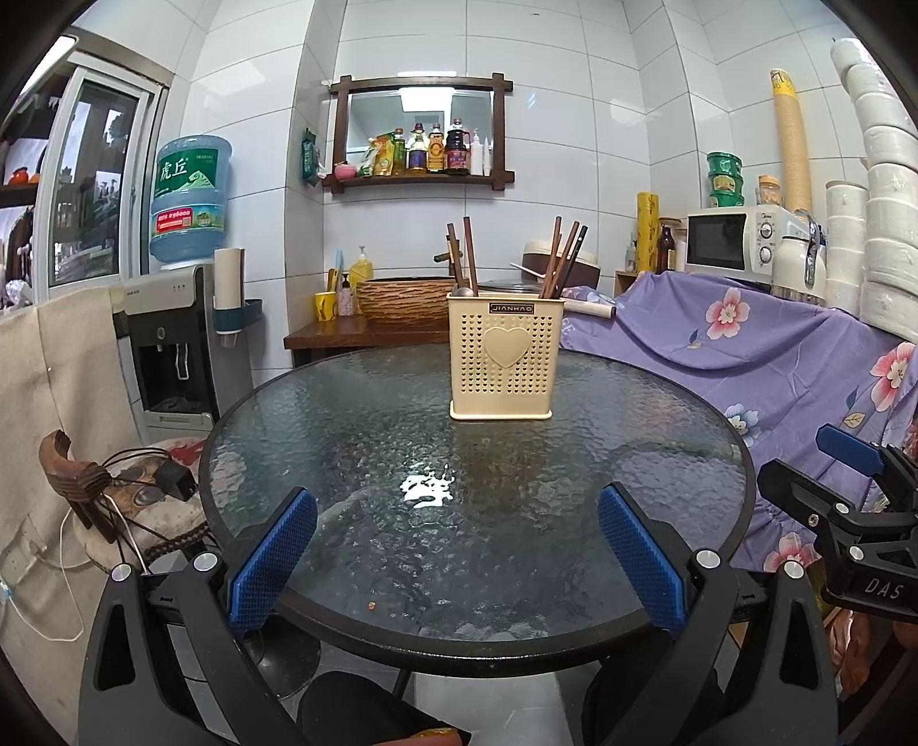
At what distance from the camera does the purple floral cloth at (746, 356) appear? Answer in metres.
0.648 m.
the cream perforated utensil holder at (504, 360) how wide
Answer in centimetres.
13.1 cm.
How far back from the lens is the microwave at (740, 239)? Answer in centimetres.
75.0 cm.
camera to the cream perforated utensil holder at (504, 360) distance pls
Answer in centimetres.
42.3 cm.
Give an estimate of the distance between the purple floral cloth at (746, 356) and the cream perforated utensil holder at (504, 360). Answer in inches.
27.1 in.
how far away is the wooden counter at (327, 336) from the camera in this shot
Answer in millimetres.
994 mm.
